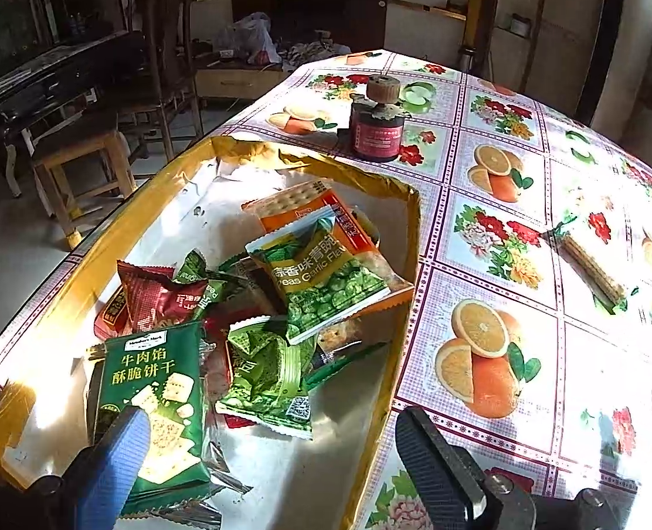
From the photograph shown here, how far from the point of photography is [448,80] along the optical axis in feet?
1.617

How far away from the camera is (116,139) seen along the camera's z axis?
3.866ft

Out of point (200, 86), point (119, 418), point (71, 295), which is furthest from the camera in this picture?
point (200, 86)

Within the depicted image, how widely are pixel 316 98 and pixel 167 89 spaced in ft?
3.719

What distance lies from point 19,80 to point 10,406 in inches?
64.88

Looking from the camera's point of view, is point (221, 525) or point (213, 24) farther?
point (213, 24)

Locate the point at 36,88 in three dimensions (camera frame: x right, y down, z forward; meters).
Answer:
(-1.141, -0.799, 1.005)

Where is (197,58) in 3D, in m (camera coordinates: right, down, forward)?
(-0.832, -1.494, 2.140)

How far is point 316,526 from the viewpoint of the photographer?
145mm

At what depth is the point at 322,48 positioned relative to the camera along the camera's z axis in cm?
202.0

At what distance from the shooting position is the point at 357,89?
50.4cm

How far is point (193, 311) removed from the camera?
0.575ft

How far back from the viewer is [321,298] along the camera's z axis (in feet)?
0.555

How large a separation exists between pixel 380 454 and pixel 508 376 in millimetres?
107

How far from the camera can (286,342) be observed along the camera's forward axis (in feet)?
0.548

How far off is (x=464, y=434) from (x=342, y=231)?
144 millimetres

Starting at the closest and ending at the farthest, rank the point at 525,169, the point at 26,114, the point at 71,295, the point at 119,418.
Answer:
the point at 119,418 < the point at 71,295 < the point at 525,169 < the point at 26,114

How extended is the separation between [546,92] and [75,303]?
94.67 inches

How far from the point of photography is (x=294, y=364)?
16.3cm

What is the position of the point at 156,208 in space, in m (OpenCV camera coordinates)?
(-0.127, -0.046, 0.250)

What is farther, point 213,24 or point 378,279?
point 213,24

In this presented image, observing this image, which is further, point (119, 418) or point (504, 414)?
point (504, 414)
